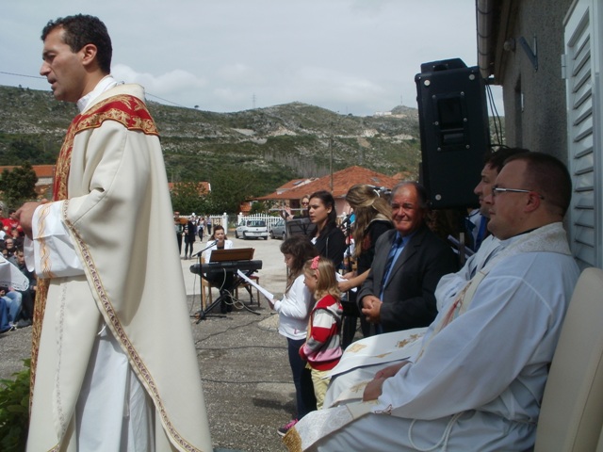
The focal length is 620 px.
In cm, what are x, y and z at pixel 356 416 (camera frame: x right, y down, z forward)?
(20, 68, 221)

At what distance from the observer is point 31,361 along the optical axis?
249 cm

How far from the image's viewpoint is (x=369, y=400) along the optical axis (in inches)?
90.3

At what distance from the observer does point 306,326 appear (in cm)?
448

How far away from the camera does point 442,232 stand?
4801mm

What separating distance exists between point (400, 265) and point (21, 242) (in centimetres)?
951

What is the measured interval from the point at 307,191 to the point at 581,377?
49.4 meters

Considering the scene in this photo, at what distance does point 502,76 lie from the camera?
8992 millimetres

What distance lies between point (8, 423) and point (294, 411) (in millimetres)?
2732

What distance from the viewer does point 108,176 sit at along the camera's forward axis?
2162 mm

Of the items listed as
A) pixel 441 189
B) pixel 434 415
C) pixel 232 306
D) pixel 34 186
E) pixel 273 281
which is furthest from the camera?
pixel 34 186

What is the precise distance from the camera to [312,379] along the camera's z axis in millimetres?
4262

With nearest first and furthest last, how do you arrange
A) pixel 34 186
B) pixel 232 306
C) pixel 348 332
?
pixel 348 332, pixel 232 306, pixel 34 186

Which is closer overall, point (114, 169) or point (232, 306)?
point (114, 169)

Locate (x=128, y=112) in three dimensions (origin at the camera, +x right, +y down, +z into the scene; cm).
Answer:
(-64, -42, 230)

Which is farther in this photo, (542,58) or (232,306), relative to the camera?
(232,306)

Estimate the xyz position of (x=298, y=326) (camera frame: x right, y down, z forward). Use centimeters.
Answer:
(-2, 73, 447)

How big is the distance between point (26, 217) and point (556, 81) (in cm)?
294

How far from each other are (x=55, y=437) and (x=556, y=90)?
3.16 metres

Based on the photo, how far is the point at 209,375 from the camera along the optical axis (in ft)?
20.2

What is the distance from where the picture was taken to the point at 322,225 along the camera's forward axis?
5.66 meters

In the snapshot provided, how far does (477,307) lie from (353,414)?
0.60 m

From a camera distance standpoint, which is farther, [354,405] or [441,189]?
[441,189]
